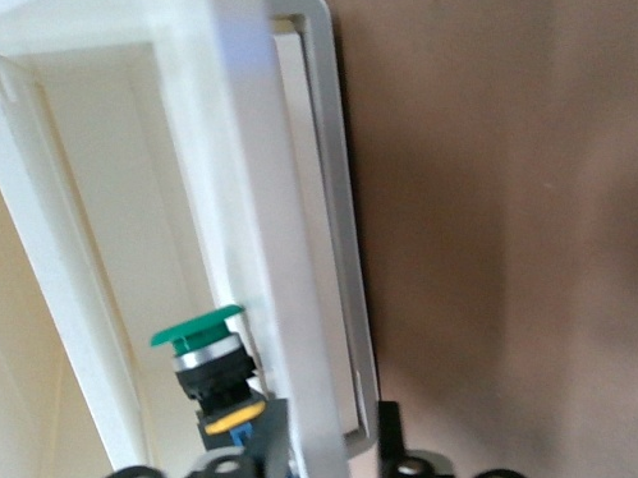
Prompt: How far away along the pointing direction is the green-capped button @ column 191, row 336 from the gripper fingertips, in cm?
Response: Approx. 3.6 cm.

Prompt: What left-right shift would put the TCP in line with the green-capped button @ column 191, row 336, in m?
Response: 0.058 m left or so.

